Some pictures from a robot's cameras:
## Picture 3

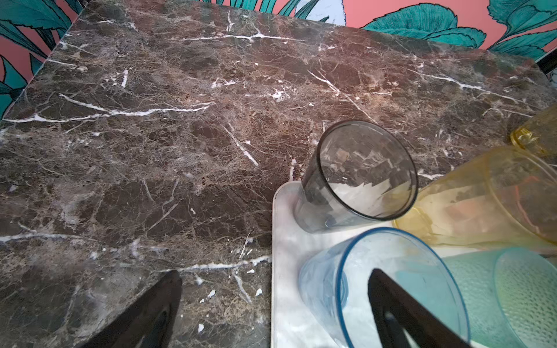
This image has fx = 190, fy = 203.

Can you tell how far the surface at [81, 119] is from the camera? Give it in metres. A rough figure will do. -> 0.30 meters
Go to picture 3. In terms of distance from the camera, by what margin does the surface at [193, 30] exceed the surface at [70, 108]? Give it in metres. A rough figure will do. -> 0.11 meters
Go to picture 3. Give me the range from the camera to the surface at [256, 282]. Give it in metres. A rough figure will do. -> 0.24 meters
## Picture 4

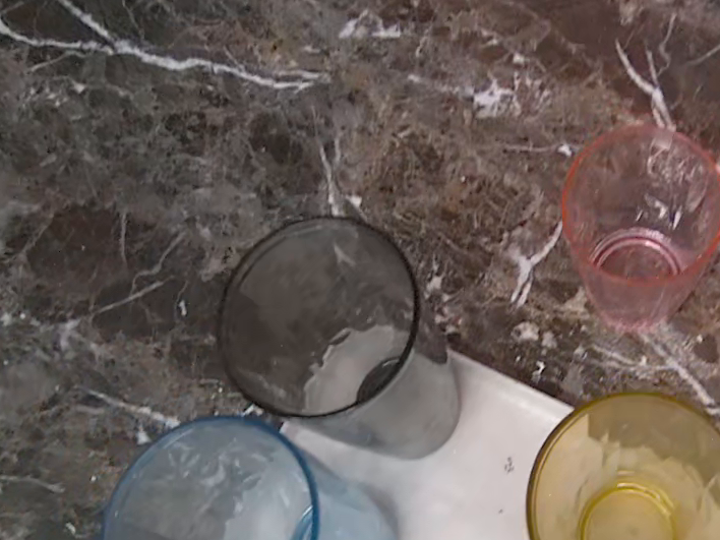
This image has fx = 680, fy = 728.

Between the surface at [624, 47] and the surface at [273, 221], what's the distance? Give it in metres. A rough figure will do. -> 0.26 meters
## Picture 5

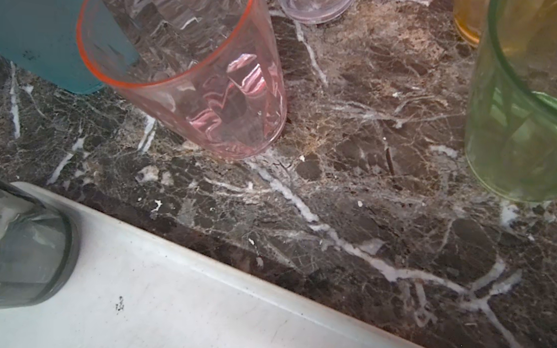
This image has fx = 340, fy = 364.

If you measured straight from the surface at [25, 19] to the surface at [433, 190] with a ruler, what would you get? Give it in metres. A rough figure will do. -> 0.25 meters
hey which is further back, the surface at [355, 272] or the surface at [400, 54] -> the surface at [400, 54]
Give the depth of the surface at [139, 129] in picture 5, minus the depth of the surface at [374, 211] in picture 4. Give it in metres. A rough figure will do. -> -0.22 meters
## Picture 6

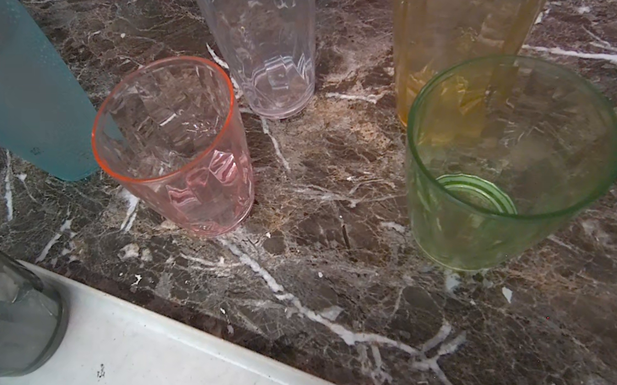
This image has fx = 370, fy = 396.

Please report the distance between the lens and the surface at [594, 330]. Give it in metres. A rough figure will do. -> 0.21 meters
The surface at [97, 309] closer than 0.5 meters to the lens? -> yes
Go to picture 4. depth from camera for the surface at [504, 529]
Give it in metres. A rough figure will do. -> 0.37 meters
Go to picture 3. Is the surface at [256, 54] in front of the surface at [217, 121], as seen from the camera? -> no
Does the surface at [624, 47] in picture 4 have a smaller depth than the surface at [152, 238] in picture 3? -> no
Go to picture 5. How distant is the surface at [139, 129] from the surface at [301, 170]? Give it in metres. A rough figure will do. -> 0.13 meters
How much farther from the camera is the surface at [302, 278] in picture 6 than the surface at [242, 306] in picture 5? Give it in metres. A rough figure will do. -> 0.05 meters
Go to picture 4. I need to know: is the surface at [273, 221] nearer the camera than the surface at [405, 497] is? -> no
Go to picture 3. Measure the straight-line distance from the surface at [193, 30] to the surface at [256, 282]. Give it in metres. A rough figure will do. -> 0.46 meters
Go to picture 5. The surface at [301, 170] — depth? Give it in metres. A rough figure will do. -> 0.21 meters
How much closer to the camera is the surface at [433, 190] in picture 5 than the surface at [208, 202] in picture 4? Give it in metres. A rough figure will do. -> 0.34 meters
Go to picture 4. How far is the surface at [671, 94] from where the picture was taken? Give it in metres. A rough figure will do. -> 0.45 meters
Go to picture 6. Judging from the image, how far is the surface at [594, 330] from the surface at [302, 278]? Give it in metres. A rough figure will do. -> 0.16 meters
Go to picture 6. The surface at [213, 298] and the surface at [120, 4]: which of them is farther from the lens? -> the surface at [120, 4]
